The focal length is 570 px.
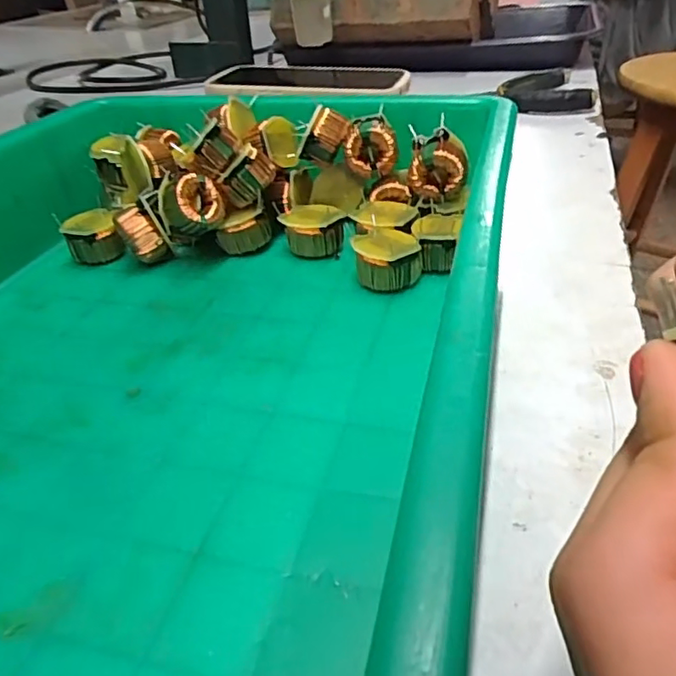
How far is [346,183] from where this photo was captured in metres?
0.303

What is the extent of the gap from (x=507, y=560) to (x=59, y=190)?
0.290m

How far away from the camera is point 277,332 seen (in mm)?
235

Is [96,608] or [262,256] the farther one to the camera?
[262,256]

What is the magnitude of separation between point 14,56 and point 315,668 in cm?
131.8

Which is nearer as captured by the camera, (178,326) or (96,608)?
(96,608)

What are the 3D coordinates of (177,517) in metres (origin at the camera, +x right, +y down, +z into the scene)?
(-0.045, 0.051, 0.161)

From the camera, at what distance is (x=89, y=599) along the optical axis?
14.3 cm

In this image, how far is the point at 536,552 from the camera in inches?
5.83

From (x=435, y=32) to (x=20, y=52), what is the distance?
36.78 inches

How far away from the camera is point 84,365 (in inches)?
8.81

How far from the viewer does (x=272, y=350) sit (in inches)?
8.84

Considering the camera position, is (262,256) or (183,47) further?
(183,47)

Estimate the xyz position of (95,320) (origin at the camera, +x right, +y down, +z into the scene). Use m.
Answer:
(-0.106, -0.008, 0.250)

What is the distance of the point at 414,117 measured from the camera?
292mm

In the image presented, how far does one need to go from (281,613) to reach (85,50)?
1.314 meters

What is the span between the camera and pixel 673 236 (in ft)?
6.052

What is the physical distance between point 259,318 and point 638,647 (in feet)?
0.651

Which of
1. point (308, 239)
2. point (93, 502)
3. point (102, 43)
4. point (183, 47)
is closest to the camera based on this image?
point (93, 502)

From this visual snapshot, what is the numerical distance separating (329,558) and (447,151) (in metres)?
0.192

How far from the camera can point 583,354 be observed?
0.213m

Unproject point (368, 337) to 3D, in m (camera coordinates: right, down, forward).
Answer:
(0.012, 0.000, 0.228)

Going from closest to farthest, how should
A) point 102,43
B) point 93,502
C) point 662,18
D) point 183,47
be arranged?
point 93,502, point 183,47, point 102,43, point 662,18
